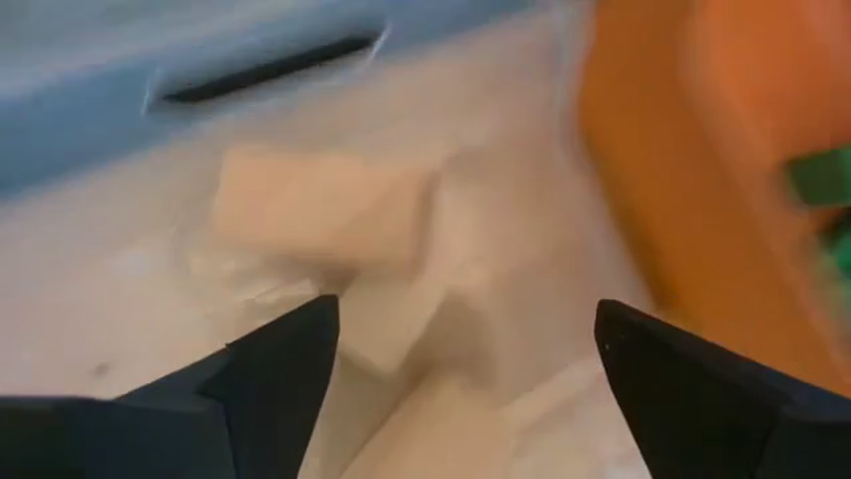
Question: If this image were a map with north pointing up, which of the pale tan block located at <444, 438> or the green block located at <819, 172> would lie further north?
Answer: the green block

Question: If the green block located at <819, 172> is tapped gently on its left side as the camera sees it, so it shifts a bit, are the pale tan block located at <444, 438> and the green block located at <819, 172> closer together or further apart afterwards?
Answer: further apart

